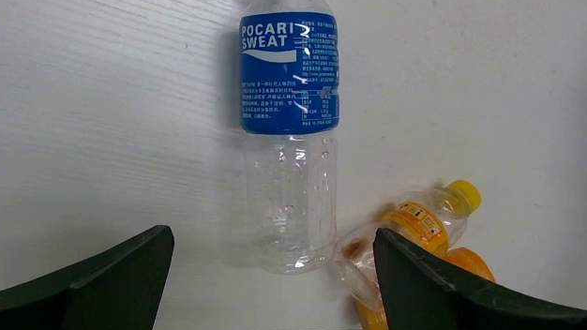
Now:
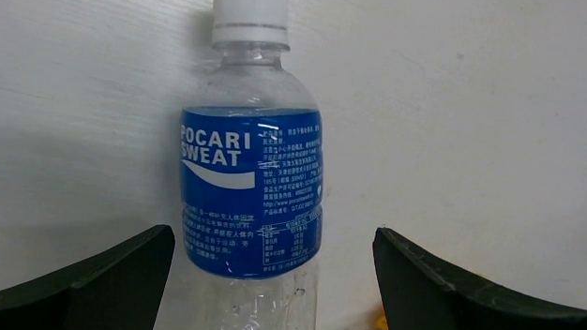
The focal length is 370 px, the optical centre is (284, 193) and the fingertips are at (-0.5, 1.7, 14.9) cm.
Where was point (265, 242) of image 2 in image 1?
[303, 102]
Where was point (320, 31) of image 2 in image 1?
out of view
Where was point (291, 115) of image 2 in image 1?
[319, 13]
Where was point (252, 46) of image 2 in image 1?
out of view
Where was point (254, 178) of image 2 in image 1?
[296, 54]
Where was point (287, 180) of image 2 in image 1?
[317, 58]
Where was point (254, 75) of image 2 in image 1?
out of view
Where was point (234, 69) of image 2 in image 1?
out of view
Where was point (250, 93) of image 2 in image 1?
[290, 1]
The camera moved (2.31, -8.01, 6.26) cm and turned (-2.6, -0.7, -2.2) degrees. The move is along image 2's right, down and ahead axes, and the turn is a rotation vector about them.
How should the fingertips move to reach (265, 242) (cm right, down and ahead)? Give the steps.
Match in image 1: (303, 102)
Lens distortion: small
Corrected for the turn = (303, 102) rotated by (2.6, 0.7, 2.2) degrees = (312, 85)
Shift in y = 85 - 242 = -157 px
Pixels from centre = 85 - 193 = -108 px
Depth = (focal length * move down - pixels from centre * move ahead) / shift = (370 * (-8.01) - (-108) * 6.26) / (-157) = (-2963.7 - (-676.08)) / (-157) = -2287.62 / (-157) = 14.6 cm
Right of the camera = (x - centre x) * depth / focal length = (265 - 284) * 14.6 / 370 = -0.7 cm
Down from the camera = (y - centre y) * depth / focal length = (242 - 193) * 14.6 / 370 = 1.9 cm
Offset = (right, down, depth) - fingertips = (-0.7, 1.9, 14.6) - (-0.5, 1.7, 14.9) = (-0.2, 0.2, -0.3) cm
Is that point where the fingertips would close? yes
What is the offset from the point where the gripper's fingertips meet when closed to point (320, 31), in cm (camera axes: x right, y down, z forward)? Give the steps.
Match in image 1: out of view, so can't triangulate
Depth ~ 19.1 cm
Right of the camera = (x - centre x) * depth / focal length = (320 - 284) * 19.1 / 370 = 1.9 cm
Down from the camera = (y - centre y) * depth / focal length = (31 - 193) * 19.1 / 370 = -8.4 cm
Offset = (right, down, depth) - fingertips = (1.9, -8.4, 19.1) - (-0.5, 1.7, 14.9) = (2.4, -10.1, 4.2) cm
Is that point where the fingertips would close? no
